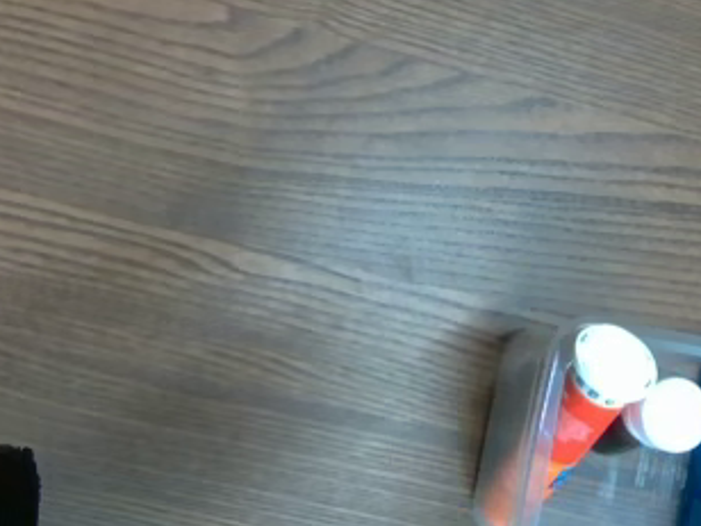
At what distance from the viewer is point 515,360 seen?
0.397m

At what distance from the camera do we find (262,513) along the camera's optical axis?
1.272ft

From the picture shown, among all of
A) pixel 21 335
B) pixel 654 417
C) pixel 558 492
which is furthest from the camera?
pixel 558 492

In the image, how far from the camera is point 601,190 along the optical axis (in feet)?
1.350

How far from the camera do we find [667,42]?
1.370 ft

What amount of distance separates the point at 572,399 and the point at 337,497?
0.149 metres

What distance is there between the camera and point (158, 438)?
1.255 ft

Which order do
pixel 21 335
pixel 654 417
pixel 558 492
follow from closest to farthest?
pixel 654 417
pixel 21 335
pixel 558 492

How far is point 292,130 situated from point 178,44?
0.074 meters

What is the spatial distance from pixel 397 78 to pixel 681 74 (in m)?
0.170

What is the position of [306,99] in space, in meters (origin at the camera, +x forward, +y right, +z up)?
(0.394, -0.023, 0.088)

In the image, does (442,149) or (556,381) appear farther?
(442,149)

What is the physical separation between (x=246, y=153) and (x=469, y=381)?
0.170 meters

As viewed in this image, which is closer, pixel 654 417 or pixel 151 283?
pixel 654 417

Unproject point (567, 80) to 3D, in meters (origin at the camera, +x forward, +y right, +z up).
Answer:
(0.410, 0.124, 0.104)

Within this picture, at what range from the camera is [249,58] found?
390mm

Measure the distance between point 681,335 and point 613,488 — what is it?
0.094 m

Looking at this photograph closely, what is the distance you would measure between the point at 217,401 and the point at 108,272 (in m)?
0.086

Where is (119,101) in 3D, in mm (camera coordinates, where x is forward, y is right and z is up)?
(383, -119, 84)

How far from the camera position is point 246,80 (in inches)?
15.36

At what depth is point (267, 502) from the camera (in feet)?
1.273

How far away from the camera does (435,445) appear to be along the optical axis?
0.399 metres

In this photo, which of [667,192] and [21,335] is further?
[667,192]
